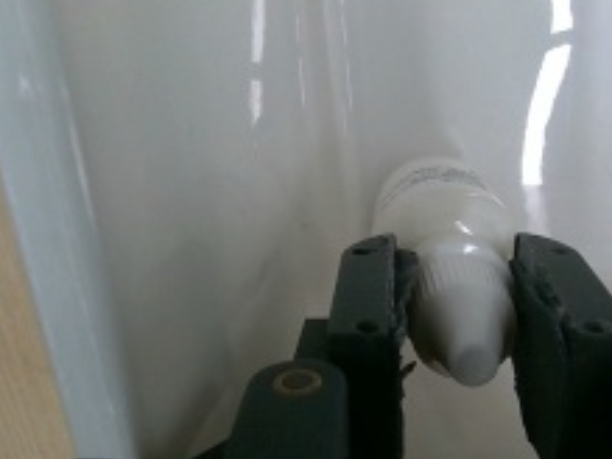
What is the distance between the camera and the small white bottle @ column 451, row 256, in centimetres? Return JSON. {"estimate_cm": 9.8}
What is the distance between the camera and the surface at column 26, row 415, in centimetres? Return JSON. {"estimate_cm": 21.7}
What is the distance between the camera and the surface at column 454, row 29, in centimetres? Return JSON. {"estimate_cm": 15.8}
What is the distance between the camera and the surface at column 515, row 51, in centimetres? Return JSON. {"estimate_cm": 15.7}
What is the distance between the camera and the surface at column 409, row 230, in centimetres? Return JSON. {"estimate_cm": 11.7}
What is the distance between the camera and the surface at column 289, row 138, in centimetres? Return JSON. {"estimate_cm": 17.3}
